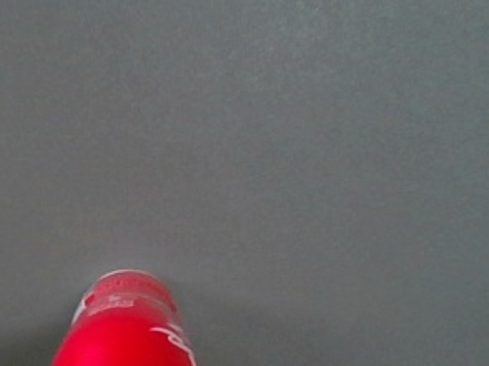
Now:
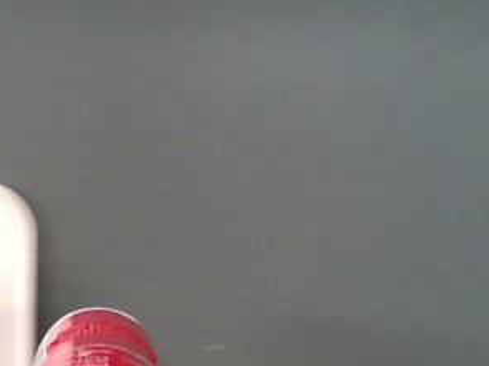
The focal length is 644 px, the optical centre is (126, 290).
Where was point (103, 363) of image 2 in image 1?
moved
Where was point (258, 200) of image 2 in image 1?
[147, 103]
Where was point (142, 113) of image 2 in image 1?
out of view
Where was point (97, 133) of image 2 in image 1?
out of view
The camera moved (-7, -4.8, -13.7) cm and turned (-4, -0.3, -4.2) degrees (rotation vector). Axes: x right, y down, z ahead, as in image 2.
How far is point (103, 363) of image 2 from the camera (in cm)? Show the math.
Same point in image 1: it moved, so can't triangulate
Depth: about 18.6 cm
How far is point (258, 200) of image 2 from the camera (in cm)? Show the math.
Same point in image 1: (147, 103)
Lens distortion: small
Corrected for the turn = (147, 103) rotated by (4, 0.3, 4.2) degrees = (167, 55)
Parallax in y = 55 - 200 = -145 px
Pixels from centre = 55 - 290 = -235 px
Depth = (focal length * move down - pixels from centre * move ahead) / parallax = (644 * (-4.8) - (-235) * (-13.7)) / (-145) = (-3091.2 - 3219.5) / (-145) = -6310.7 / (-145) = 43.5 cm
